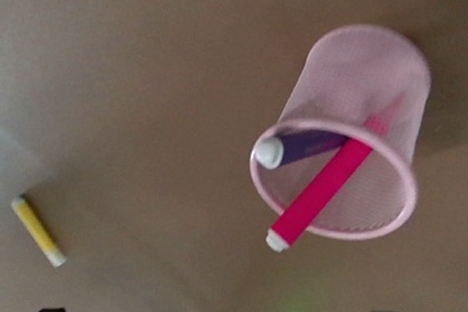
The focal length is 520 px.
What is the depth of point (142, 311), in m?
0.749
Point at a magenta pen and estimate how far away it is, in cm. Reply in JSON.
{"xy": [326, 190], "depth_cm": 25.6}
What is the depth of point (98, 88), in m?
0.435
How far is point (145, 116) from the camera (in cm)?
43.9
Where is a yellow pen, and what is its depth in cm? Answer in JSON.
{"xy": [37, 230], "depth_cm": 64.5}
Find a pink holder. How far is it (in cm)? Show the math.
Pixel: (362, 76)
Opposite edges: (326, 236), (351, 26)
Apparent size = sqrt((351 - 326)^2 + (236 - 26)^2) = 211 px
Actual size: about 12.7 cm
Depth = focal length * actual size / apparent size = 520 * 12.7 / 211 = 31.3 cm
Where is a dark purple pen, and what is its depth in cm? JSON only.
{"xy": [298, 146], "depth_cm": 24.5}
